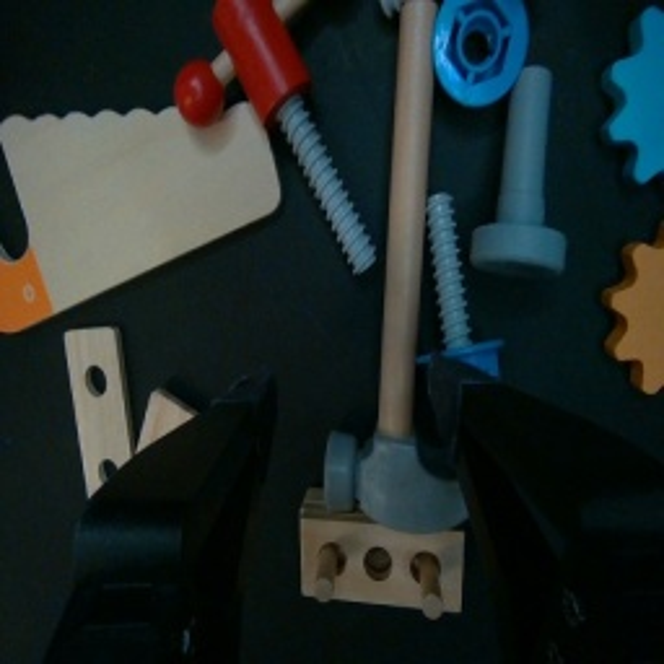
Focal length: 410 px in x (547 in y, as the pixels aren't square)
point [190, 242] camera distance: 18cm
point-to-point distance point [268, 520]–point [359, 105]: 14cm
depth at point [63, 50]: 19cm
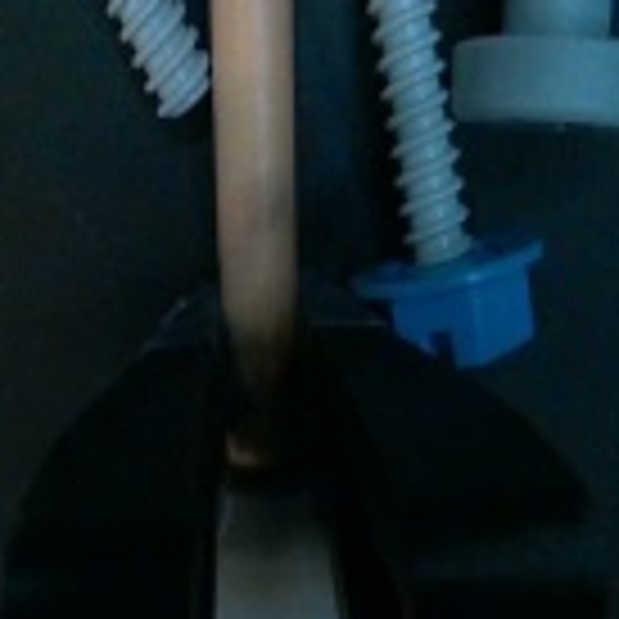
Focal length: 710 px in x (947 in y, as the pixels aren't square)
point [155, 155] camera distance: 13cm
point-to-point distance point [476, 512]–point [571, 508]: 1cm
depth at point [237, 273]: 12cm
